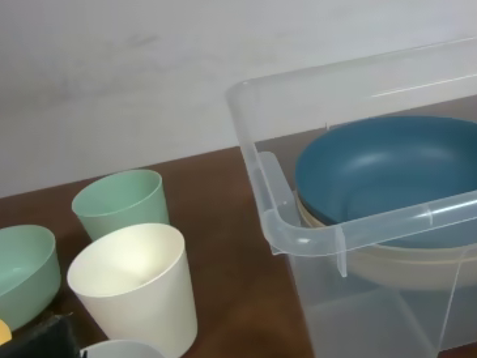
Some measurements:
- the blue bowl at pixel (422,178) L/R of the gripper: right
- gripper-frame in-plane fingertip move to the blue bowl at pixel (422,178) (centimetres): 13.4 right, then 10.3 down
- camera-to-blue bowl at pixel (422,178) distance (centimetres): 41.4
